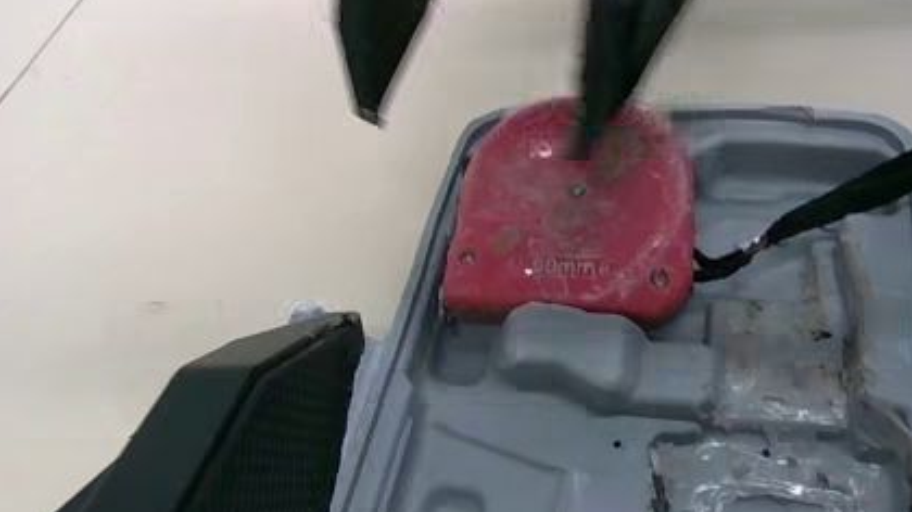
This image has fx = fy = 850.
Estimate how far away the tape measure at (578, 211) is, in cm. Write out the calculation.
Physical size ≈ 5.9 cm
Edge pixels: (459, 207), (694, 215)
Size in the image = √((694 - 459)² + (215 - 207)²) = 235 px
Depth = focal length · physical size / size in the image = 850 · 5.9 / 235 = 21.3 cm
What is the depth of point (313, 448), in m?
0.085
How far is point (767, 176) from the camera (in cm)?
22.8
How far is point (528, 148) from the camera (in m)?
0.227
